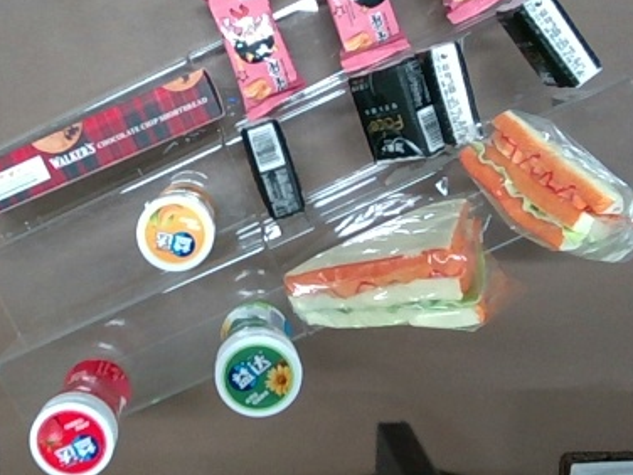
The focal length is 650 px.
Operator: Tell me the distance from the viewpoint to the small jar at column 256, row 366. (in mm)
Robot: 406
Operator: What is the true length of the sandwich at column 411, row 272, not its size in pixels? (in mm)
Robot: 120
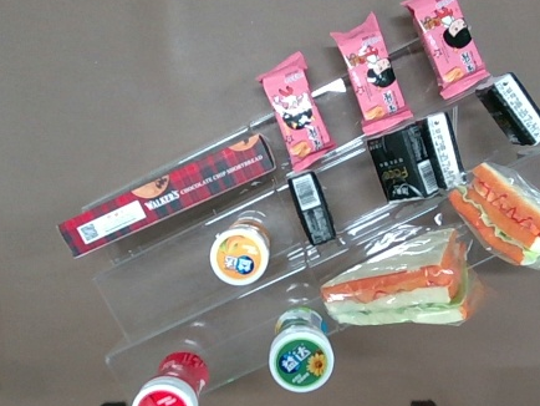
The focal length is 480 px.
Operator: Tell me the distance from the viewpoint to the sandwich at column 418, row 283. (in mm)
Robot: 393
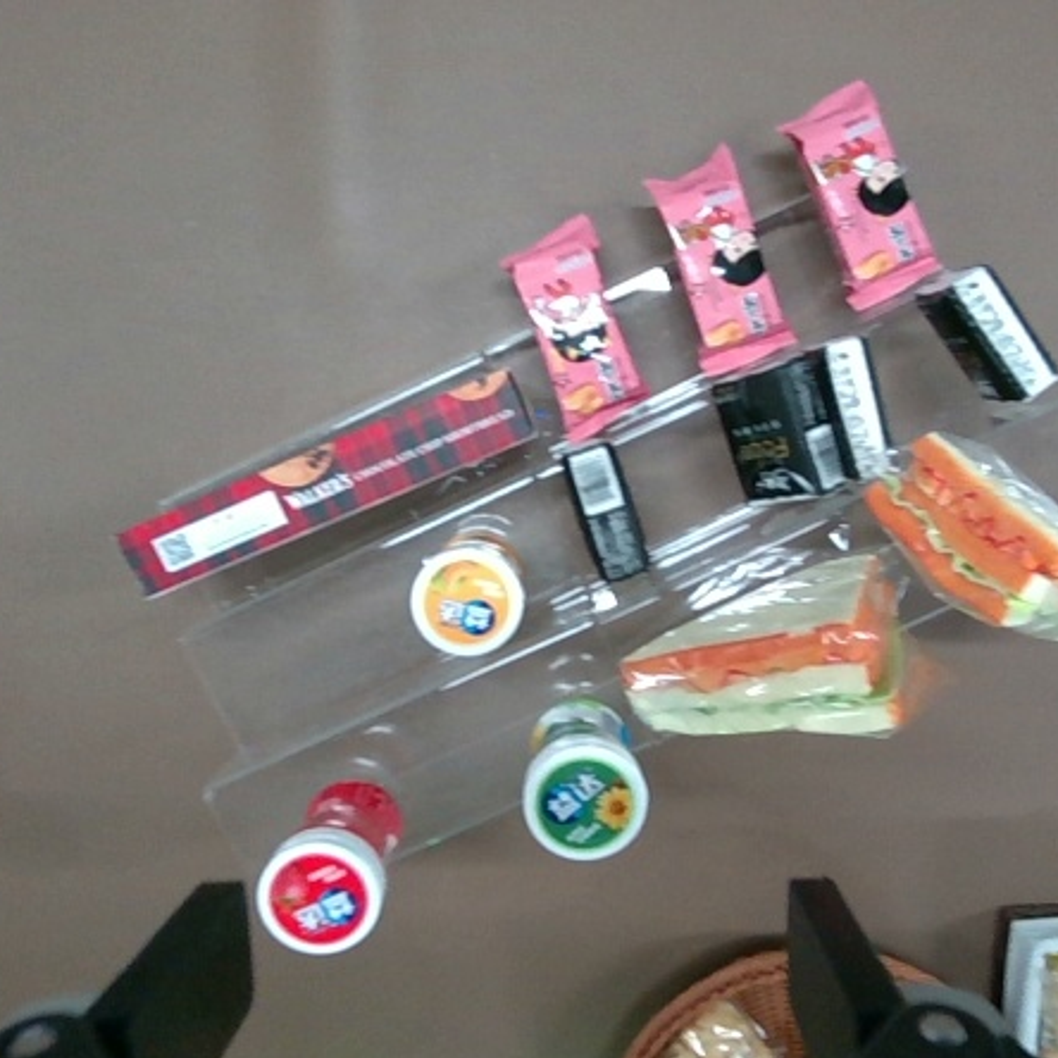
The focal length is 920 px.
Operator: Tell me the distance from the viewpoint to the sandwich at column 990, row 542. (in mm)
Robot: 399
